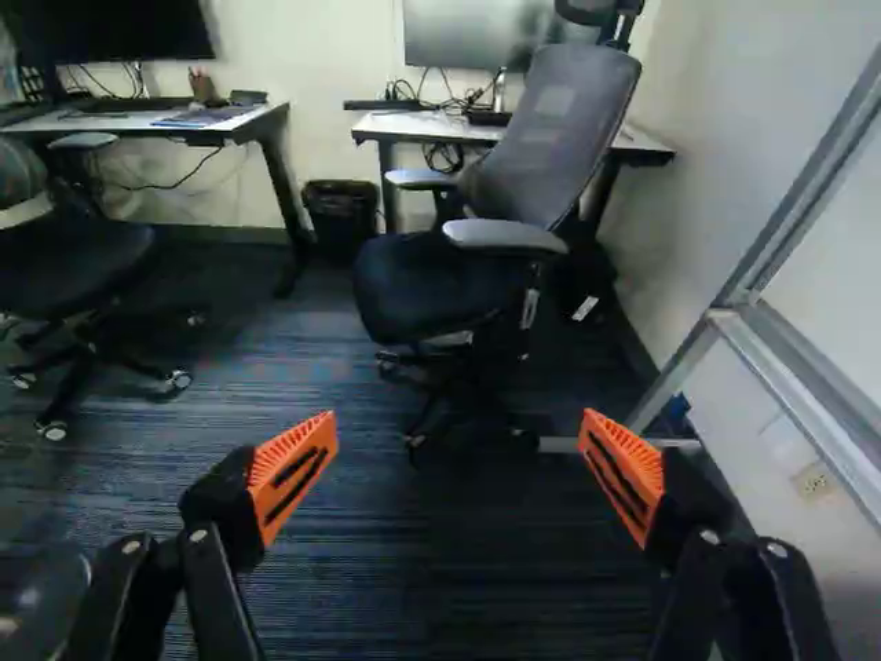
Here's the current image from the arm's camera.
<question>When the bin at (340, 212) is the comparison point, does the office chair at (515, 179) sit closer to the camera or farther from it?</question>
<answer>closer</answer>
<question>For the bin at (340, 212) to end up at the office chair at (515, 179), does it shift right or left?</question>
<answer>right</answer>
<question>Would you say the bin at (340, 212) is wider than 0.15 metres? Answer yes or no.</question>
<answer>yes</answer>
